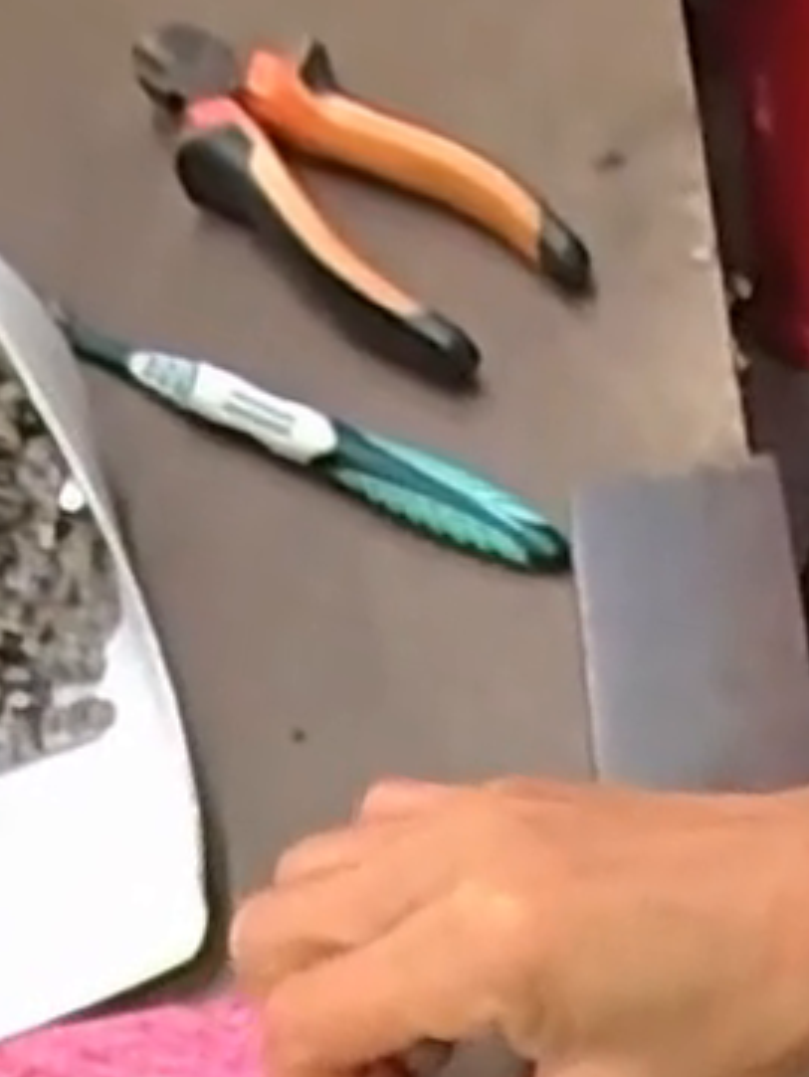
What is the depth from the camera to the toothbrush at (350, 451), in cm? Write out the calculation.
Edges: (69, 321), (565, 566)
Actual size across the line of sight ≈ 13.4 cm
Apparent size = √((565 - 69)² + (566 - 321)²) = 553 px
Focal length ≈ 2130 px
Distance from the camera = focal length × actual size / apparent size = 2130 × 13.4 / 553 = 51.6 cm
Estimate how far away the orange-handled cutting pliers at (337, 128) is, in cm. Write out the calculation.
Edges: (136, 42), (592, 289)
Actual size across the line of sight ≈ 13.6 cm
Apparent size = √((592 - 136)² + (289 - 42)²) = 519 px
Distance from the camera = focal length × actual size / apparent size = 2130 × 13.6 / 519 = 55.8 cm
